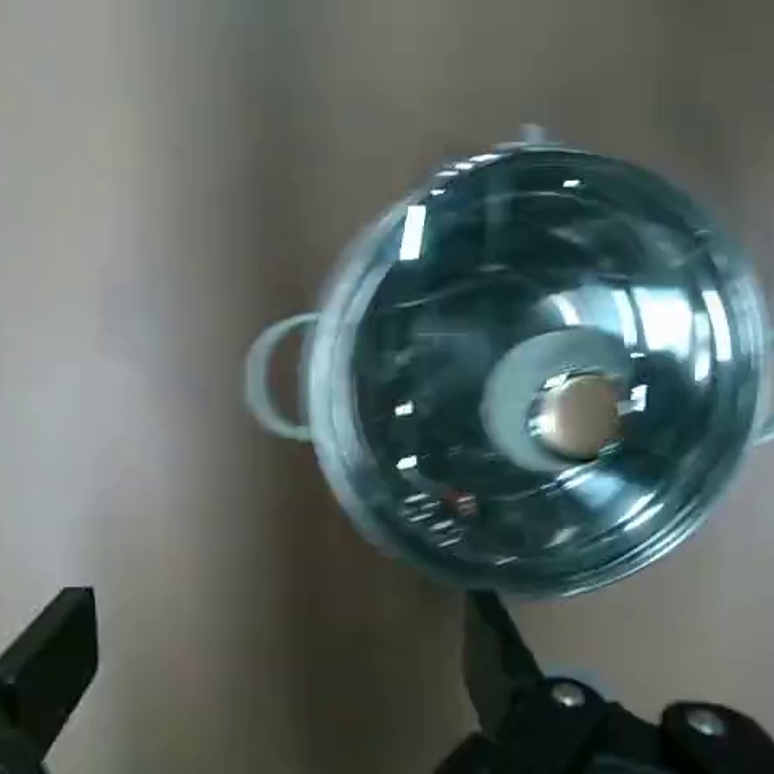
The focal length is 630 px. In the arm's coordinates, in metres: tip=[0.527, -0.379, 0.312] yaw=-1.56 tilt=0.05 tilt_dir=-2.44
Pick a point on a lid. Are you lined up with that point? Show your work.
Lid: pixel (534, 355)
Going straight down, the gripper lands at: (299, 394)
Gap right in the image ≈ 0.105 m
Gap up in the image ≈ 0.048 m
Image right, in the arm's axes = (cos(yaw), sin(yaw)) = (cos(-1.56), sin(-1.56)) = (0.011, -1.000)
Image up, in the arm's axes = (-sin(yaw), cos(yaw)) = (1.000, 0.011)
Move = gap right × image right + gap up × image up = 0.105 × (0.011, -1.000) + 0.048 × (1.000, 0.011) = (0.049, -0.104) m
New position = tip + move = (0.527, -0.379) + (0.049, -0.104) = (0.576, -0.483) m
Length of the move = √(0.049² + (-0.104)²) = 0.115 m
Lined up (within 0.02 m)? 0.115 ≥ 0.02, so no
